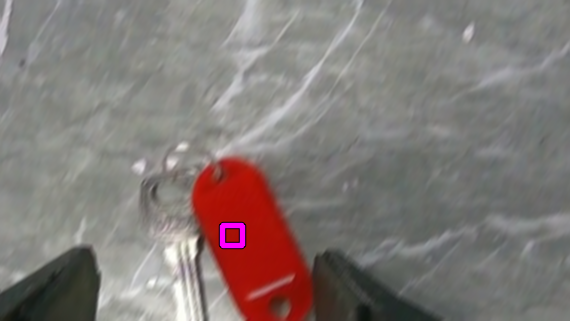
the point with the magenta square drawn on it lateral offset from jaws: Right: 0.4 cm.
